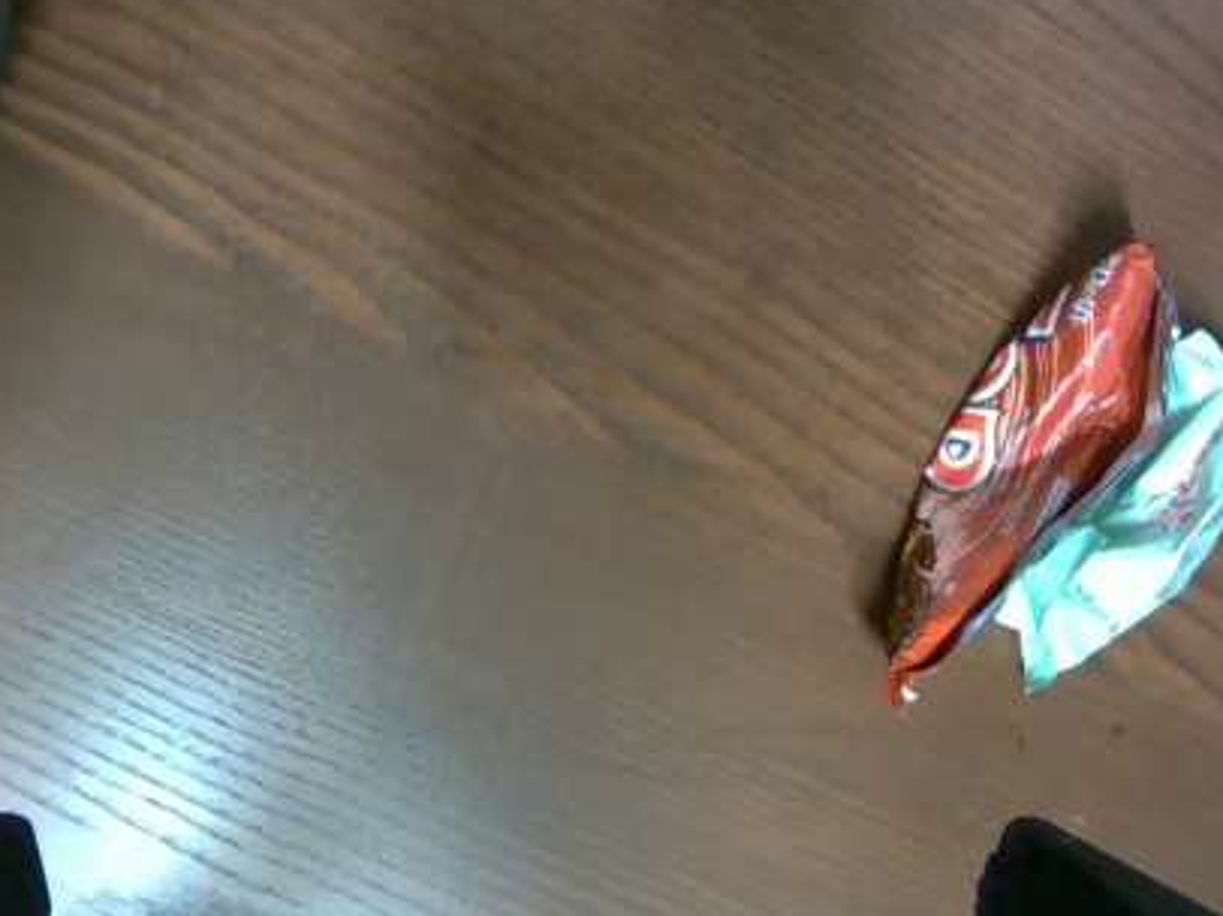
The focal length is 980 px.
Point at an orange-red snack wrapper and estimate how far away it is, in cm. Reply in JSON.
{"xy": [1061, 414], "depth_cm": 31.1}
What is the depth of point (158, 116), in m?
0.296
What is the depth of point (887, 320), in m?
0.329
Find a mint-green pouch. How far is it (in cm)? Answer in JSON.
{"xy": [1110, 564], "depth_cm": 30.1}
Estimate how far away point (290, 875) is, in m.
0.322
